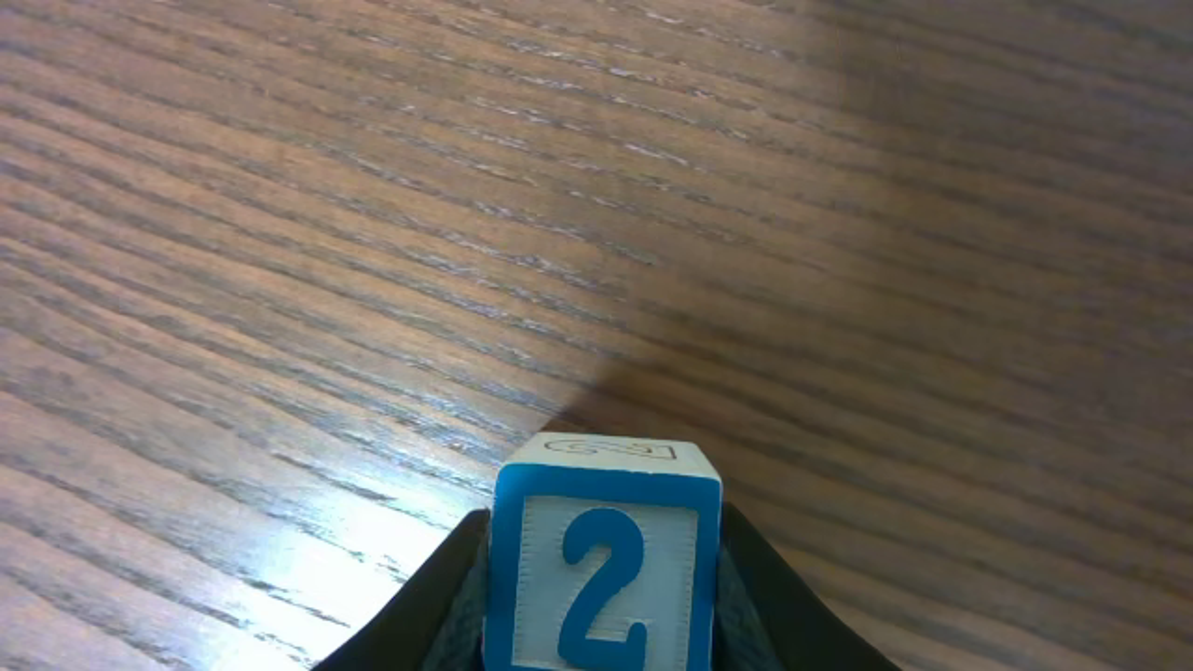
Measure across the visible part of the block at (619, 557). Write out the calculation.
Physical size: about 2.9 cm
Endpoints: (491, 549), (714, 563)
Size in pixels = sqrt((714 - 491)^2 + (563 - 549)^2) = 223 px
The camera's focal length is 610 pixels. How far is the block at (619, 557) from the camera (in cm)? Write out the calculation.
Depth = focal length * physical size / size in pixels = 610 * 2.9 / 223 = 7.9 cm
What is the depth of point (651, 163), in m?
0.111
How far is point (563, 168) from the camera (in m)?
0.112
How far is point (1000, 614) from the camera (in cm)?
10.3
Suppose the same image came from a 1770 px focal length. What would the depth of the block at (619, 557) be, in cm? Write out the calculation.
Depth = focal length * physical size / size in pixels = 1770 * 2.9 / 223 = 23.0 cm
